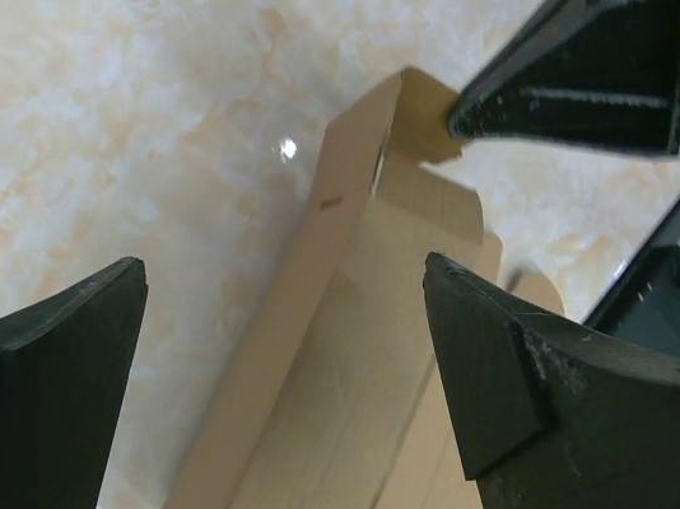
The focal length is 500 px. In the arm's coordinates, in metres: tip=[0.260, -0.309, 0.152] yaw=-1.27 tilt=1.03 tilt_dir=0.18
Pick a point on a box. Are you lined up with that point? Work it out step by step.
Box: pixel (327, 414)
Where the gripper would land if lowered vertically: (235, 273)
Offset right in the picture ≈ 0.021 m
Offset up in the picture ≈ -0.048 m
Picture right, in the arm's axes = (cos(yaw), sin(yaw)) = (cos(-1.27), sin(-1.27)) = (0.296, -0.955)
Picture up, in the arm's axes = (-sin(yaw), cos(yaw)) = (0.955, 0.296)
Move = offset right * picture right + offset up * picture up = 0.021 * (0.296, -0.955) + (-0.048) * (0.955, 0.296) = (-0.040, -0.034) m
Goal = tip + move = (0.260, -0.309) + (-0.040, -0.034) = (0.220, -0.343) m
Length of the move = sqrt((-0.040)^2 + (-0.034)^2) = 0.052 m
Lined up (within 0.02 m)? 0.052 >= 0.02, so no
